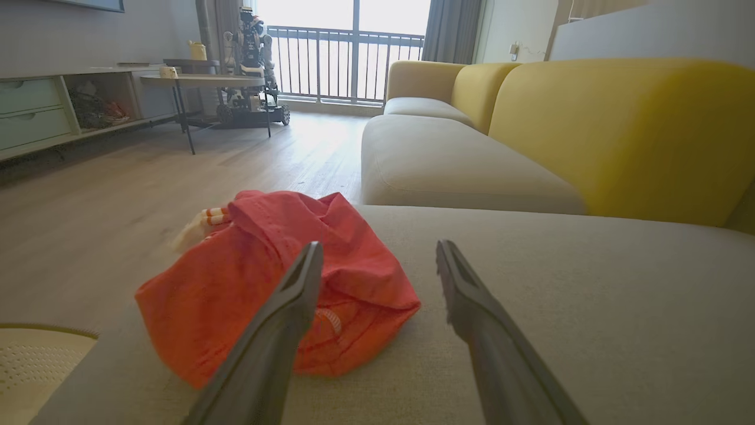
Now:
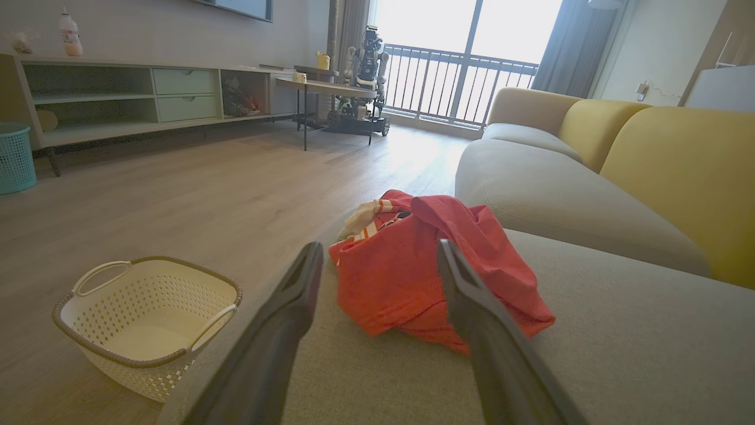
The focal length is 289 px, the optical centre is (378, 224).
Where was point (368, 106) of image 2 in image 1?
[261, 95]
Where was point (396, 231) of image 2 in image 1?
[205, 251]
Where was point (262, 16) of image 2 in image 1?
[114, 7]
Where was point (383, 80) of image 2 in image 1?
[272, 65]
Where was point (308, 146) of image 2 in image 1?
[196, 148]
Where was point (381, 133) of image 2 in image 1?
[282, 123]
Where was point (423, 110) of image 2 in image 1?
[323, 92]
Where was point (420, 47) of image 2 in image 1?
[306, 27]
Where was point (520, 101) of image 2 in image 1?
[412, 74]
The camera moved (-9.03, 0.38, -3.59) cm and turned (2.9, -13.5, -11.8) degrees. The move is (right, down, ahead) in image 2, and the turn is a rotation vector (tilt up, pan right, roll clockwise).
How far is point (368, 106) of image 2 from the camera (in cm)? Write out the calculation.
In image 1: (261, 95)
Lens distortion: small
Without the rotation = (261, 95) rotated by (-2.9, 13.5, 11.8) degrees = (360, 106)
Disparity in x = 360 − 368 = -8 px, too small to triangulate
Estimated depth ≈ 309.0 cm
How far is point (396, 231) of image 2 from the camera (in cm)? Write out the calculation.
In image 1: (205, 251)
Lens distortion: small
Without the rotation = (205, 251) rotated by (-2.9, 13.5, 11.8) degrees = (284, 236)
Disparity in x = 284 − 396 = -112 px
Pixels from centre = 284 − 378 = -94 px
Depth = (focal length × move right − pixels from centre × move ahead) ÷ disparity = (289 × (-9.03) − (-94) × (-3.59)) ÷ (-112) = (-2609.67 − 337.46) ÷ (-112) = -2947.13 ÷ (-112) = 26.3 cm
